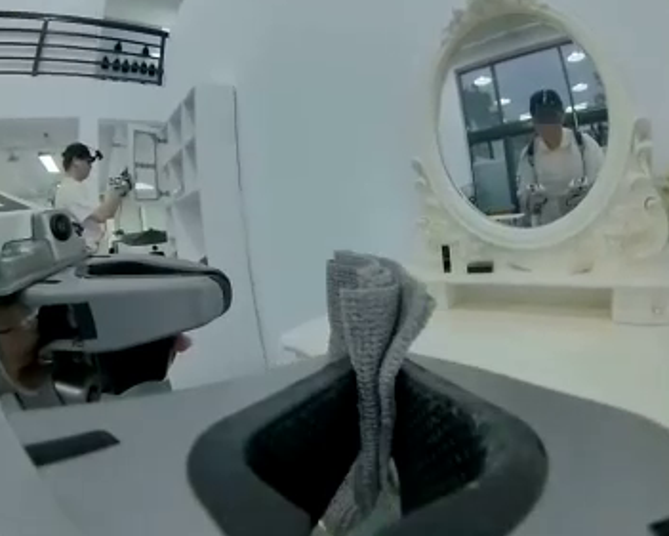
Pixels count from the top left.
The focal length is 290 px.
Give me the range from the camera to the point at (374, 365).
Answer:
The point at (374, 365) sits about 10.2 centimetres away.
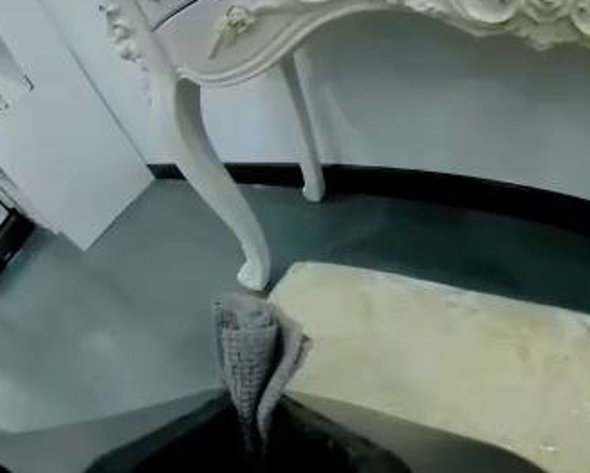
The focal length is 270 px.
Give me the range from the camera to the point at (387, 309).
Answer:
The point at (387, 309) sits about 15.4 centimetres away.
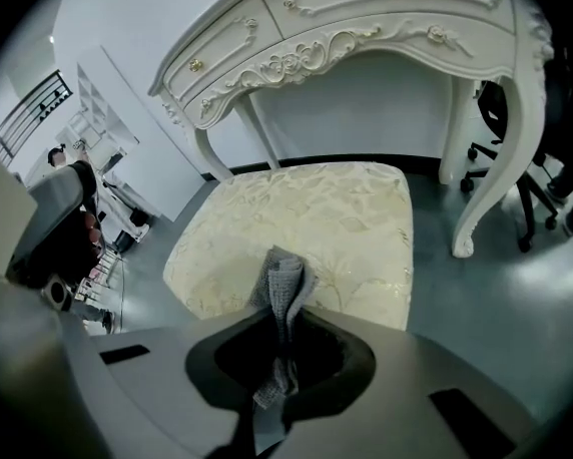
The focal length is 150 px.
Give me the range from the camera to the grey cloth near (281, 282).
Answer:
The grey cloth near (281, 282) sits about 10.0 centimetres away.
